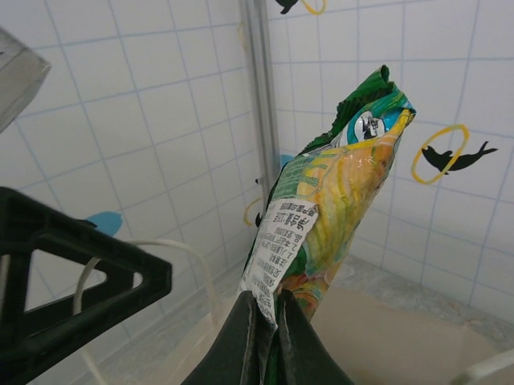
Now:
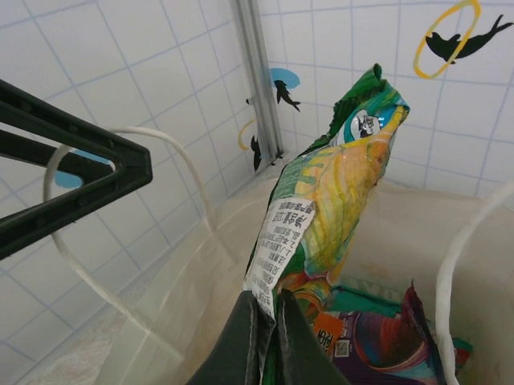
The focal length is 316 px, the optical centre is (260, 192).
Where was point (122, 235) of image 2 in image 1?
hidden
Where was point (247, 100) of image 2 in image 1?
[257, 180]
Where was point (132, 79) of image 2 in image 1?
[155, 156]
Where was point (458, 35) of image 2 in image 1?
[451, 152]
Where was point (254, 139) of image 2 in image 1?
[259, 216]
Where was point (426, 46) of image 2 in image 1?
[422, 156]
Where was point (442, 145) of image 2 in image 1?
[437, 245]
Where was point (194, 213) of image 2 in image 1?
[193, 284]
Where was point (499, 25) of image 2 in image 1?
[485, 149]
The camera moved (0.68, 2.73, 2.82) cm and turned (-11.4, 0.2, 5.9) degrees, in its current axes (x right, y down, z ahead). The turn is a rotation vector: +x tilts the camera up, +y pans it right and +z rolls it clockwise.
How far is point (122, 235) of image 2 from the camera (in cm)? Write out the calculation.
Same point in image 1: hidden, so can't triangulate
Depth ≈ 53.8 cm
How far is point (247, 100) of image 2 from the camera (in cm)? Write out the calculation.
Same point in image 1: (257, 180)
Lens distortion: small
Corrected for the turn = (257, 180) rotated by (11.4, -0.2, -5.9) degrees = (251, 116)
Shift in y = 116 - 100 = 16 px
Pixels from centre = 116 - 192 = -76 px
Depth = (focal length · move down - pixels from centre · move ahead) / shift = (316 · 2.73 - (-76) · 2.82) / 16 = (862.68 - (-214.32)) / 16 = 1077 / 16 = 67.3 cm
